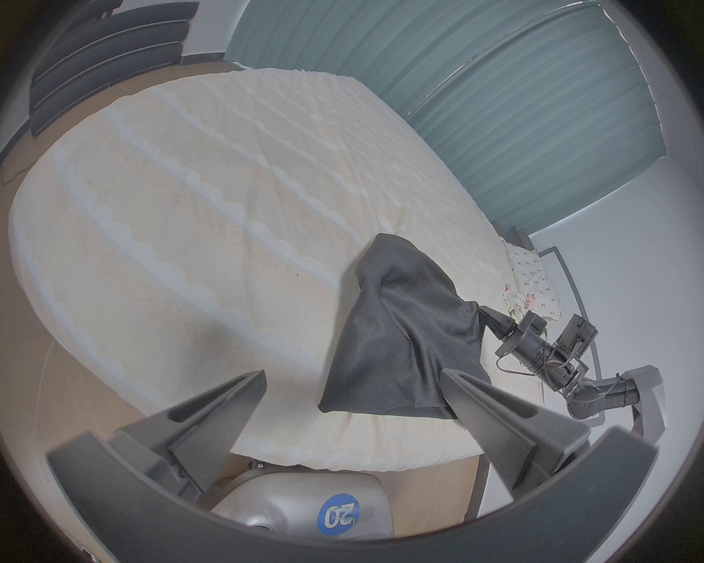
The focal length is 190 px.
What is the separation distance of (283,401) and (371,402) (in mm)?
68

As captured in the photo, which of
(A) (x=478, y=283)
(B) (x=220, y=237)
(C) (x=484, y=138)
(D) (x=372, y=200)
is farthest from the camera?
(C) (x=484, y=138)

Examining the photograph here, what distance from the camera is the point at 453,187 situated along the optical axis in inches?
32.33

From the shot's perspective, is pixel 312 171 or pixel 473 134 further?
pixel 473 134

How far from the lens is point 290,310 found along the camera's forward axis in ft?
0.488

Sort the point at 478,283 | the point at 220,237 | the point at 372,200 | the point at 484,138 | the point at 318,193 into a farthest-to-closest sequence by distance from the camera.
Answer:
the point at 484,138 > the point at 478,283 > the point at 372,200 > the point at 318,193 > the point at 220,237

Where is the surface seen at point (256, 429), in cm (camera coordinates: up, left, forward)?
(-10.4, 6.7, 10.5)

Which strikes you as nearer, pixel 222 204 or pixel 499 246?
pixel 222 204

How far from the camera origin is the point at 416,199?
0.401 metres

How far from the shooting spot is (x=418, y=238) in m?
0.329

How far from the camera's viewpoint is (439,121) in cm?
107.2

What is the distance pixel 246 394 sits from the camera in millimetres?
71

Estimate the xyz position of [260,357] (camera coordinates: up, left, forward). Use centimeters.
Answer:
(-5.4, 6.5, 12.3)

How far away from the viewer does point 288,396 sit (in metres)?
0.124

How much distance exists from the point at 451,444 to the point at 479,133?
1.800 metres

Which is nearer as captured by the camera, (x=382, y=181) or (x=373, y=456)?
(x=373, y=456)

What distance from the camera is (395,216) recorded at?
0.305 meters

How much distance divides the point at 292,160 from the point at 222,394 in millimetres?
251

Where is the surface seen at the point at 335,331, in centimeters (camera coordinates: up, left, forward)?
(-4.4, 1.4, 16.6)

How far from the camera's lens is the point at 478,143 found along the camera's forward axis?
1.103m

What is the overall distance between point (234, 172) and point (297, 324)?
6.47 inches

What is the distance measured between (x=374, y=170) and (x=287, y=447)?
41.3cm

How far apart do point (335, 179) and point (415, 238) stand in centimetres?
16.7
